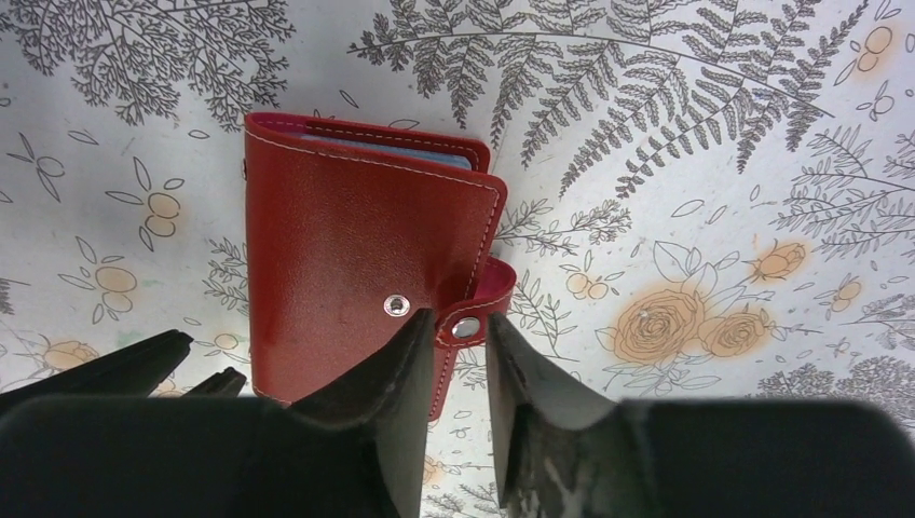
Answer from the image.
The distance from the fingertips to the wallet at [376, 199] is five centimetres.
